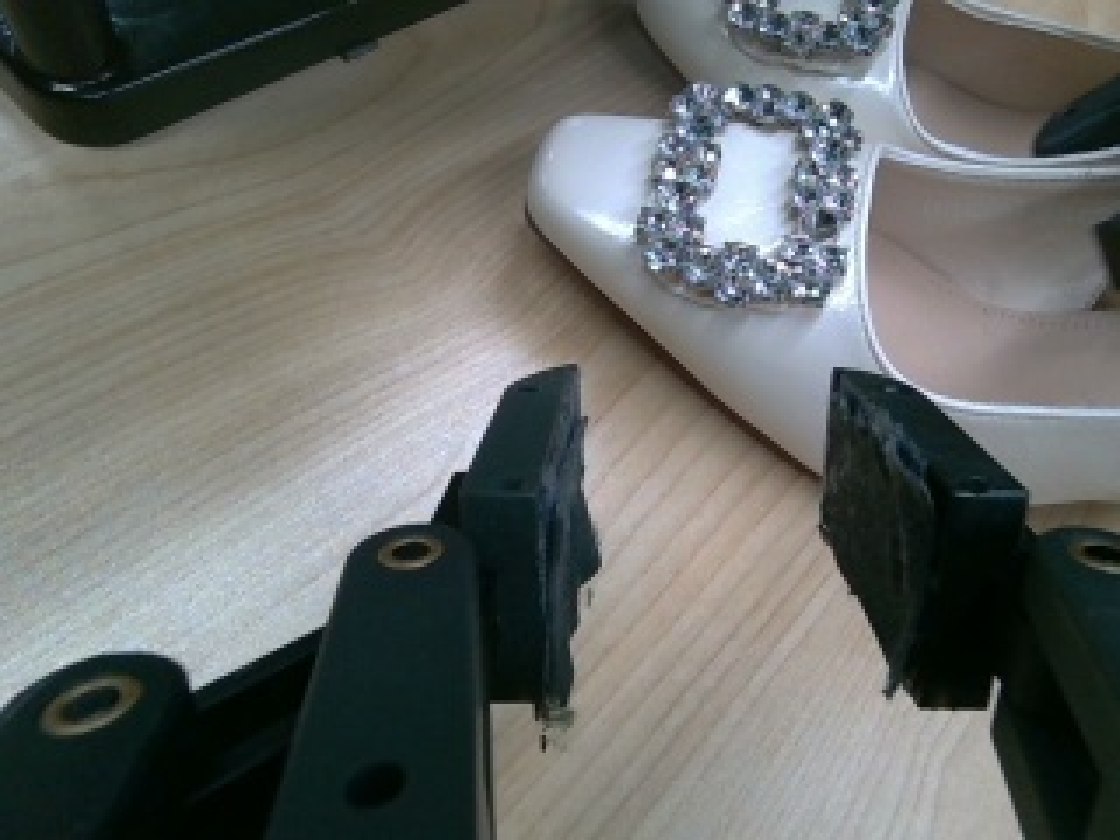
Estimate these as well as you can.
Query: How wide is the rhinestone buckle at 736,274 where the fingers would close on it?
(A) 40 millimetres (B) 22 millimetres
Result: (A)
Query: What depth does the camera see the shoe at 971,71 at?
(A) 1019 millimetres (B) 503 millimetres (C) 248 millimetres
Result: (C)
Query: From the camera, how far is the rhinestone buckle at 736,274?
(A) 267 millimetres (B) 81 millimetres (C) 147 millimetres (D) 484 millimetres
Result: (C)
